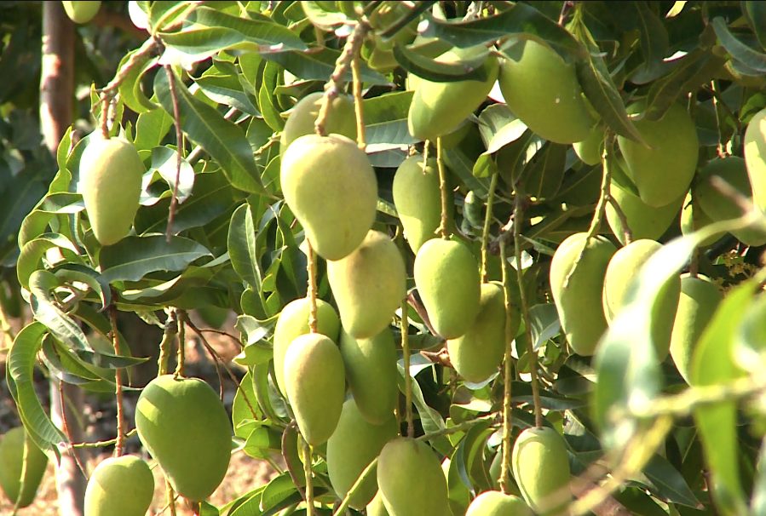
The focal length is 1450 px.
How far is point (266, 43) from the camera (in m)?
1.197
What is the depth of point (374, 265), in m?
1.162
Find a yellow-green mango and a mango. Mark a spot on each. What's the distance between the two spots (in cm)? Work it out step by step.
Yellow-green mango: pixel (186, 433), depth ≈ 143.2 cm
Mango: pixel (330, 192), depth ≈ 107.7 cm
Difference across the image ≈ 27.1 cm
Depth difference = 143.2 - 107.7 = 35.5 cm
Straight-line distance = sqrt(difference across the image^2 + depth difference^2) = sqrt(27.1^2 + 35.5^2) = 44.7 cm
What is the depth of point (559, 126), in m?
1.176
